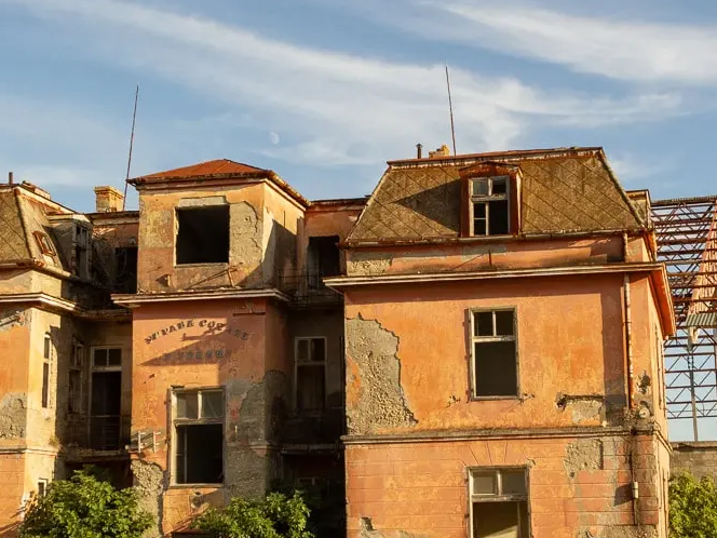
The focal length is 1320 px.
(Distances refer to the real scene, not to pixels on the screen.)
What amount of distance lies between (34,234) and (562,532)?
1174cm

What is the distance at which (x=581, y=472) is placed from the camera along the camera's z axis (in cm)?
2265

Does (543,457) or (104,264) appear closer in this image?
(543,457)

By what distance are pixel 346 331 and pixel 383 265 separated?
1405mm

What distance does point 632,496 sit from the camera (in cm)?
2228

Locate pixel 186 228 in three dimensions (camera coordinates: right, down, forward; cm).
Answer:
(-369, -87, 2821)

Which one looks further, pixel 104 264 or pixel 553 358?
pixel 104 264

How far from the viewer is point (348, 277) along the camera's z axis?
24.2 m

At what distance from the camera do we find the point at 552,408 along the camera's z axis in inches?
907

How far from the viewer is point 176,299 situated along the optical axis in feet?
82.2

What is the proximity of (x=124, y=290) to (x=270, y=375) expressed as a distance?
210 inches

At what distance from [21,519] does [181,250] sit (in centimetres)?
706

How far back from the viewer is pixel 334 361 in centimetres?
2588

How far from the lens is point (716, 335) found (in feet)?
136

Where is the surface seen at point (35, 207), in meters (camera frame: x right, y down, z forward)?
(-6.65, -1.25, 27.10)

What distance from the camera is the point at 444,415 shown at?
23378 mm

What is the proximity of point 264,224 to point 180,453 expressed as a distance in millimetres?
4625

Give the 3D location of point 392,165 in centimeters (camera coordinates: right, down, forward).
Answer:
(66, -199, 2545)

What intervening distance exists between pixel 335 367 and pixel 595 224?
5.88 m

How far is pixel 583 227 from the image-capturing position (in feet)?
77.6
